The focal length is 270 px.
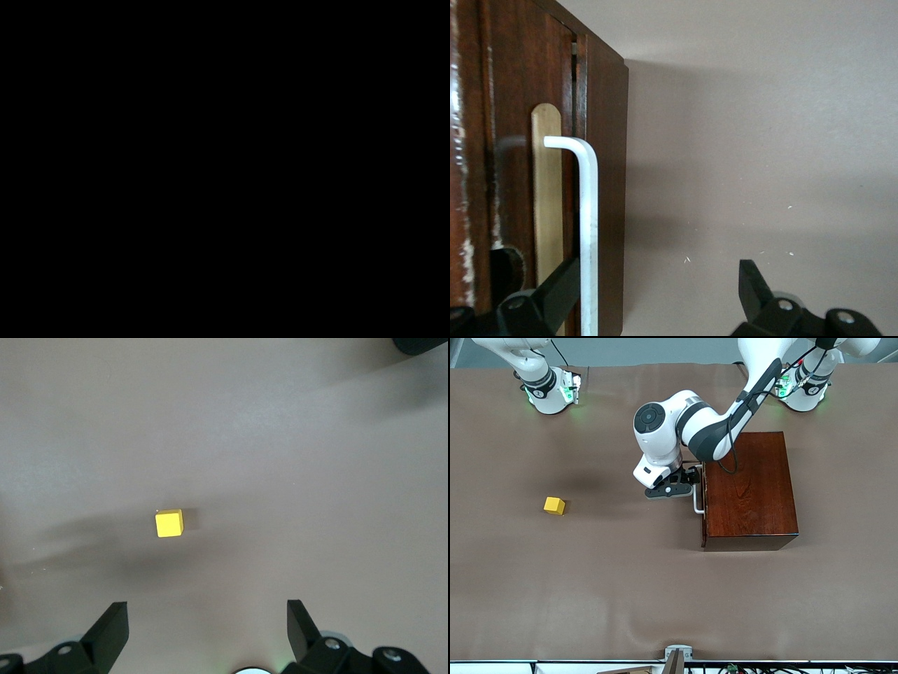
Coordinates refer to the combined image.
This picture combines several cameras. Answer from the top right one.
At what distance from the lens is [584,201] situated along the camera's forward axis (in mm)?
167

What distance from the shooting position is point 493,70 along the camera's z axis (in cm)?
13.3

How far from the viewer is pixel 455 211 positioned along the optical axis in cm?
12.2

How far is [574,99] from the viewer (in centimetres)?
20.5

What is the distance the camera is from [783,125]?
0.969ft

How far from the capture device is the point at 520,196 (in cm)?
15.6

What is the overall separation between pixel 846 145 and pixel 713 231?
0.566ft

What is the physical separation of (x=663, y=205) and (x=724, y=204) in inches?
2.82

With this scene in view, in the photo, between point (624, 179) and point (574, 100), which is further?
point (624, 179)

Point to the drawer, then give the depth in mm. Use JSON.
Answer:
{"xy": [588, 210], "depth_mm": 167}

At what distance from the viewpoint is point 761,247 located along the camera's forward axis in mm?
314

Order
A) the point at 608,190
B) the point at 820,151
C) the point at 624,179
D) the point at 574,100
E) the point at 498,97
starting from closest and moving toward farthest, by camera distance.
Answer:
the point at 498,97, the point at 574,100, the point at 608,190, the point at 820,151, the point at 624,179

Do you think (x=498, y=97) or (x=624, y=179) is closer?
(x=498, y=97)

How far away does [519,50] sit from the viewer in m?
0.149

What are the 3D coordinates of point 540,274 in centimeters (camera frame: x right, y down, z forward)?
(-8.6, 6.6, 17.1)

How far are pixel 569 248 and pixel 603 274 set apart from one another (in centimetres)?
8.8

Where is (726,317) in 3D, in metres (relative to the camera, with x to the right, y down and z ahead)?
(0.062, 0.180, 0.331)

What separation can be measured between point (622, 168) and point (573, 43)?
14.6cm
